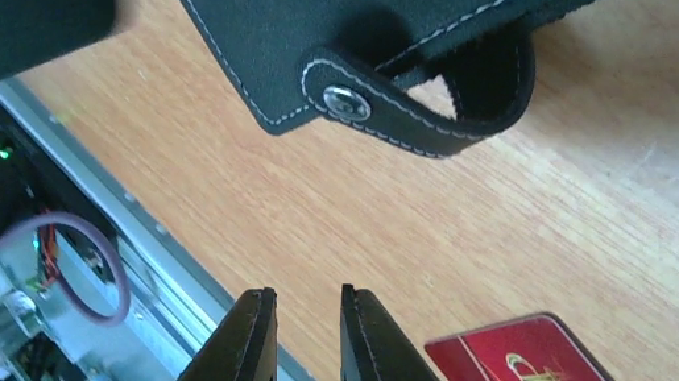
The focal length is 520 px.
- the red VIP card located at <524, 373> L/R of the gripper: right
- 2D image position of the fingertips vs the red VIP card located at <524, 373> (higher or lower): higher
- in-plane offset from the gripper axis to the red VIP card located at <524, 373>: right 5.8 centimetres, down 4.7 centimetres
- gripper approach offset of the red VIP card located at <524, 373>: 2.6 centimetres
